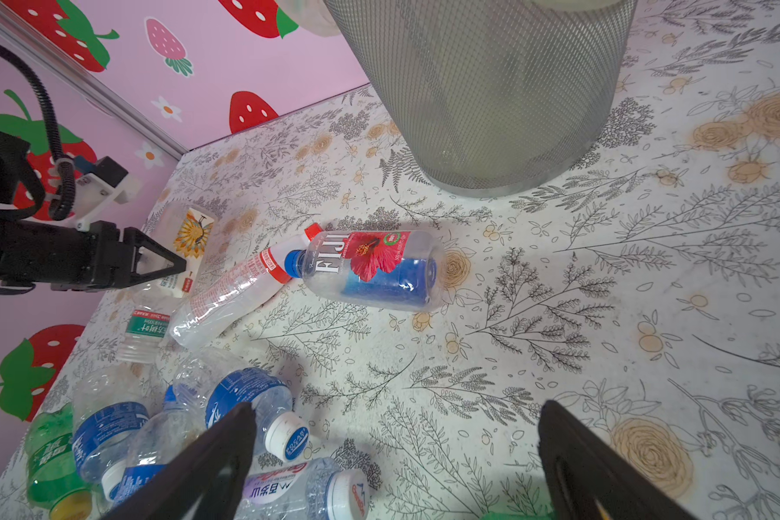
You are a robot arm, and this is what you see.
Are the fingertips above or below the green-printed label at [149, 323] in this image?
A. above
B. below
B

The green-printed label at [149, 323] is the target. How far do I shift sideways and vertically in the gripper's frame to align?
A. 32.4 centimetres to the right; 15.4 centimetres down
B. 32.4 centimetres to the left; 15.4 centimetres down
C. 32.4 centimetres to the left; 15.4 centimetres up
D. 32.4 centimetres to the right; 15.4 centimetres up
B

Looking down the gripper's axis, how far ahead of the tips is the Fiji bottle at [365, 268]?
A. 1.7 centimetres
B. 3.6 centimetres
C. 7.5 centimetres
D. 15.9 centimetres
D

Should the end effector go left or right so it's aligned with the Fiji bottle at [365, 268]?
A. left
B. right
A

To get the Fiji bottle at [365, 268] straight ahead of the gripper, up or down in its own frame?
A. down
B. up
A

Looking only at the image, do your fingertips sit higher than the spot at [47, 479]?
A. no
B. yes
B

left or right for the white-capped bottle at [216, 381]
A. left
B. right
A

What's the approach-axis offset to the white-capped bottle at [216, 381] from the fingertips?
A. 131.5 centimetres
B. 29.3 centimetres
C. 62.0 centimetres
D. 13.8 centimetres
D

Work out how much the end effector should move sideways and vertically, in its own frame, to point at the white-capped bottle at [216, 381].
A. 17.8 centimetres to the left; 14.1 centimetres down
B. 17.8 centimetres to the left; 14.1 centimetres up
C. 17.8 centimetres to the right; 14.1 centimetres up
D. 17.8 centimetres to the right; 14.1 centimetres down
A

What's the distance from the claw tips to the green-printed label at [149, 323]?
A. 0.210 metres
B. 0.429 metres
B

